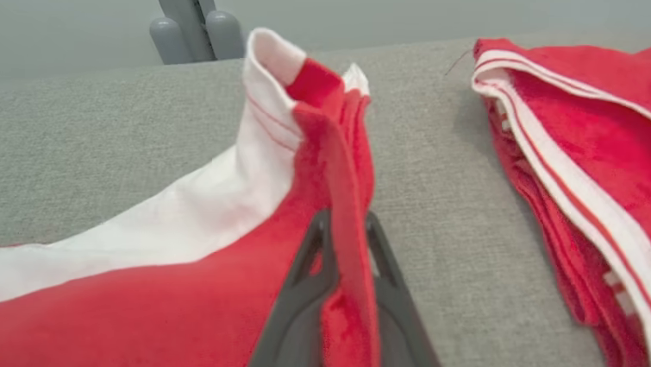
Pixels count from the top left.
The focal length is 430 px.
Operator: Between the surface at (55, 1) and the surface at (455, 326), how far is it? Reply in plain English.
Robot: The surface at (455, 326) and the surface at (55, 1) are 22.7 inches apart.
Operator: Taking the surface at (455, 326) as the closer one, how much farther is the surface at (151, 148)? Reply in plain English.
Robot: Relative to the surface at (455, 326), the surface at (151, 148) is further back by 2.9 inches.
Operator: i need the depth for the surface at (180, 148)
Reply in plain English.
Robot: In camera coordinates, the surface at (180, 148) has a depth of 8.8 inches.
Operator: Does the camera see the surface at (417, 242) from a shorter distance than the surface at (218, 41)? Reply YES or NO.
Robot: YES
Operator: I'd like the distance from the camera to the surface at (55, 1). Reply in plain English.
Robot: Relative to the camera, the surface at (55, 1) sits at a depth of 20.1 inches.
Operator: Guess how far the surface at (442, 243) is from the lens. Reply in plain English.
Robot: Along the camera's viewing axis, the surface at (442, 243) is 6.9 inches out.
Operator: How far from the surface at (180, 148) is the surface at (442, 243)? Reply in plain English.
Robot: The surface at (442, 243) and the surface at (180, 148) are 5.5 inches apart.
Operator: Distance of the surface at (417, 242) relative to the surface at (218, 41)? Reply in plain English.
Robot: distance from the surface at (218, 41) to the surface at (417, 242) is roughly 18.2 inches
